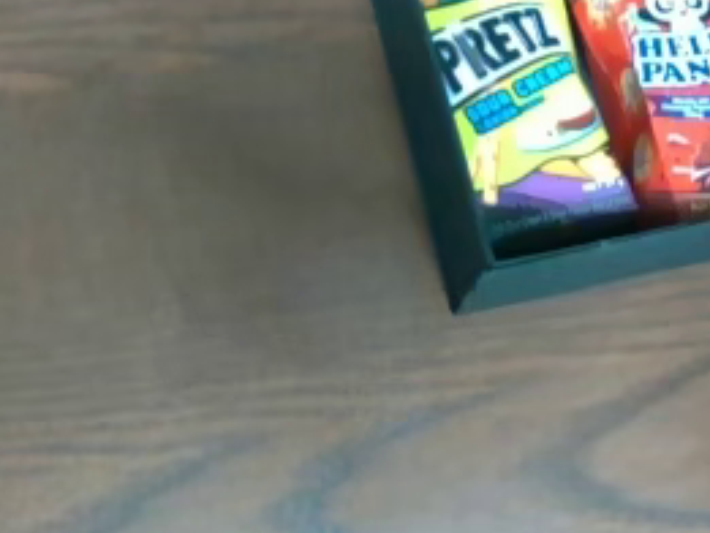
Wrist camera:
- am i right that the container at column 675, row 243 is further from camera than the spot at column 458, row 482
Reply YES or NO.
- NO
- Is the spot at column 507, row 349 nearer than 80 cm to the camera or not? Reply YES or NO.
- YES
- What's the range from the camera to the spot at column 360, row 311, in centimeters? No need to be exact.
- around 40 cm
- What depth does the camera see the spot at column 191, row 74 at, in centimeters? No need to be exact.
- around 43 cm
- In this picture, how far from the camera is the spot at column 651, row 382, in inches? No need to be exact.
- around 15 in
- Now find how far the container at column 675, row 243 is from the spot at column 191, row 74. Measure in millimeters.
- around 236 mm
